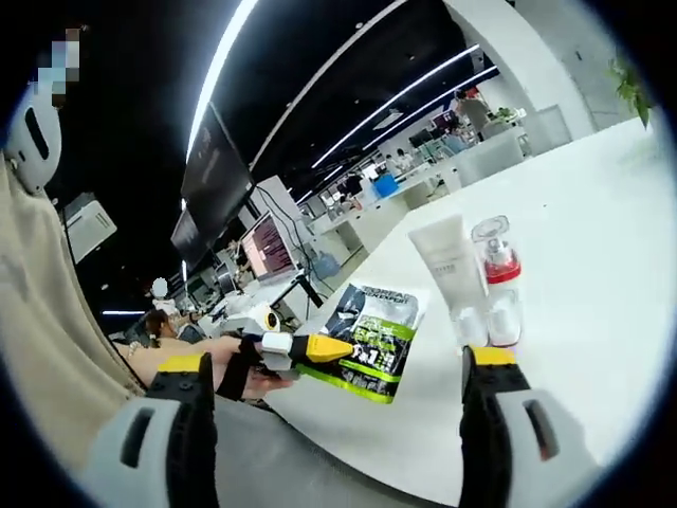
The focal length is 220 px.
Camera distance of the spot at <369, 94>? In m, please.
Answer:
3.36 m
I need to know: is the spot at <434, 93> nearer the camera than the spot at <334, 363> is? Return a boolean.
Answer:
False
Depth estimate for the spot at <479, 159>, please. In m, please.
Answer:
0.94 m
